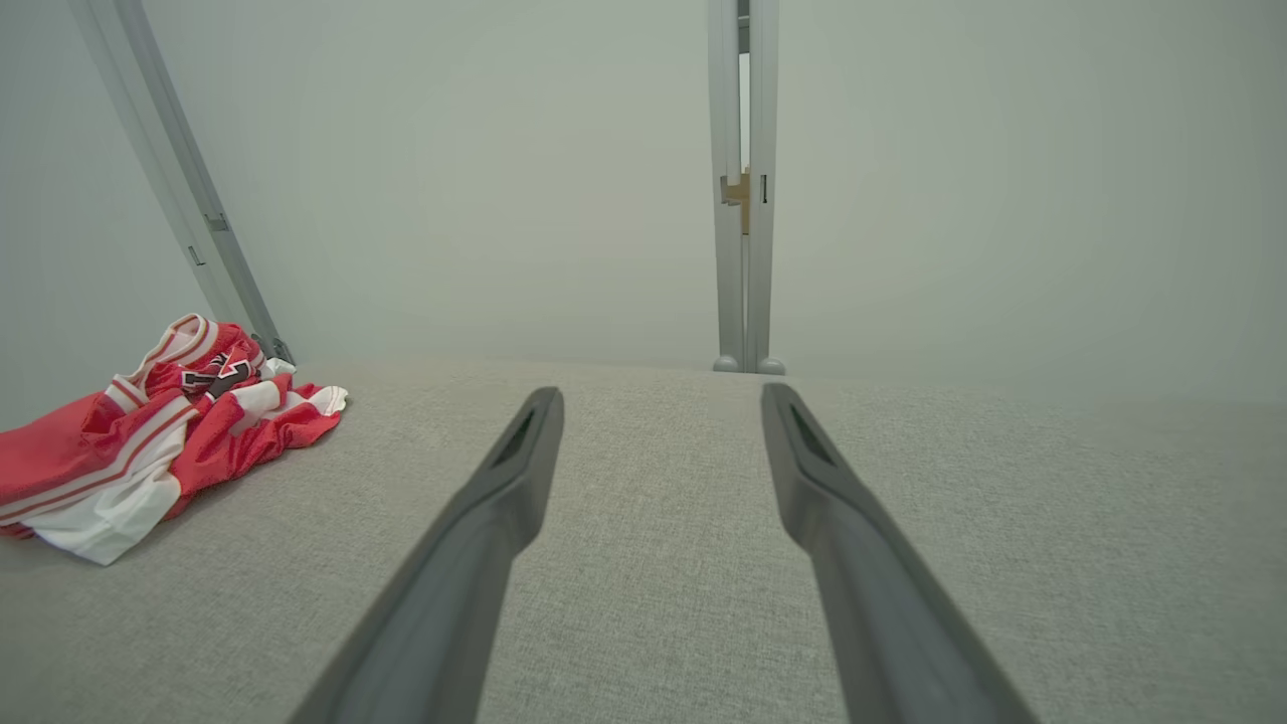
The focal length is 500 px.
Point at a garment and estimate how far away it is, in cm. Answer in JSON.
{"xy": [109, 464], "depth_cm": 29.9}
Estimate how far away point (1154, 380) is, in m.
0.587
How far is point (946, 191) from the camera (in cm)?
57.6
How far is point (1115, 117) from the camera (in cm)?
49.7
